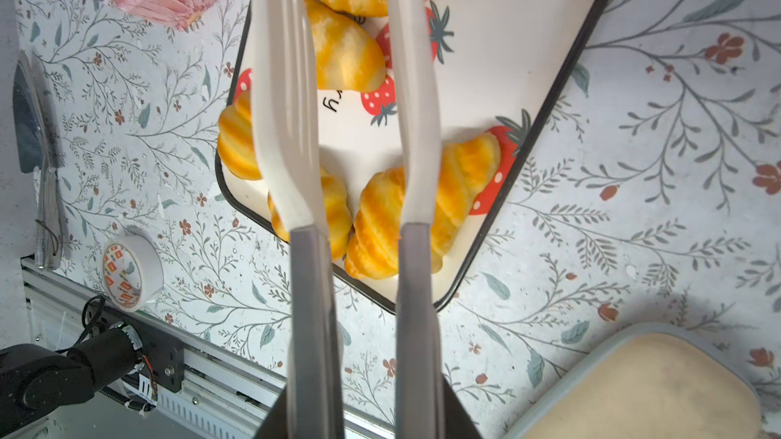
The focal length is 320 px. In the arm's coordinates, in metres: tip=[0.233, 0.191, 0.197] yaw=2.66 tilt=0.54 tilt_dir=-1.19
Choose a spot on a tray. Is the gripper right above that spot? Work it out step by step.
Tray: pixel (514, 38)
Where the gripper would land: (462, 250)
Gap right in the image ≈ 0.029 m
Gap up in the image ≈ 0.146 m
Image right, in the arm's axes = (cos(yaw), sin(yaw)) = (cos(2.66), sin(2.66)) = (-0.886, 0.463)
Image up, in the arm's axes = (-sin(yaw), cos(yaw)) = (-0.463, -0.886)
Move = gap right · image right + gap up · image up = 0.029 · (-0.886, 0.463) + 0.146 · (-0.463, -0.886) = (-0.093, -0.116) m
Target = tip + move = (0.233, 0.191) + (-0.093, -0.116) = (0.140, 0.075) m
Distance to move = √((-0.093)² + (-0.116)²) = 0.149 m
Lined up (within 0.02 m)? 0.149 ≥ 0.02, so no
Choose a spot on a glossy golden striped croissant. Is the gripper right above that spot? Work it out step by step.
Glossy golden striped croissant: pixel (348, 52)
Where the gripper would land: (462, 250)
Gap right in the image ≈ -0.085 m
Gap up in the image ≈ 0.141 m
Image right, in the arm's axes = (cos(yaw), sin(yaw)) = (cos(2.66), sin(2.66)) = (-0.886, 0.463)
Image up, in the arm's axes = (-sin(yaw), cos(yaw)) = (-0.463, -0.886)
Move = gap right · image right + gap up · image up = -0.085 · (-0.886, 0.463) + 0.141 · (-0.463, -0.886) = (0.010, -0.164) m
Target = tip + move = (0.233, 0.191) + (0.010, -0.164) = (0.243, 0.027) m
Distance to move = √(0.010² + (-0.164)²) = 0.164 m
Lined up (within 0.02 m)? 0.164 ≥ 0.02, so no
